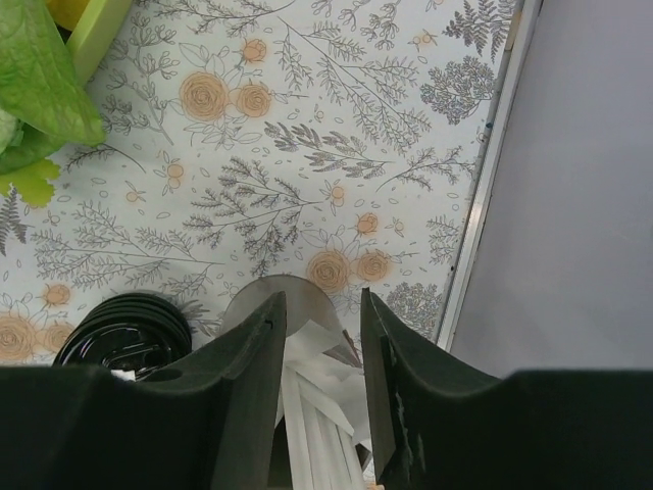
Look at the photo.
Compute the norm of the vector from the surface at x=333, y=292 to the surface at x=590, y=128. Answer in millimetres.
240 millimetres.
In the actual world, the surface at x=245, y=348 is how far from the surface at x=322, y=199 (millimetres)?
271 millimetres.
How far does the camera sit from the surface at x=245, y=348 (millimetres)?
91 millimetres.
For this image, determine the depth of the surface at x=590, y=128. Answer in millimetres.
292 millimetres.
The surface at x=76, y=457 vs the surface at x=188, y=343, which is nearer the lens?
The surface at x=76, y=457.
